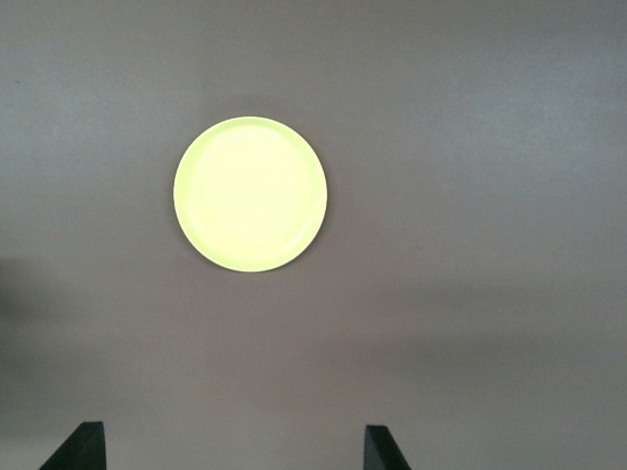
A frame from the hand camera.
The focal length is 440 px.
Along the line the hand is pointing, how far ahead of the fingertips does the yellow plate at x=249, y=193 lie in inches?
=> 15.5 in
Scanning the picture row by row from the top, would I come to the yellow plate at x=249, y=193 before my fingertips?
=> yes
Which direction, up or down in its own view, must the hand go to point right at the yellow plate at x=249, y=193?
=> up
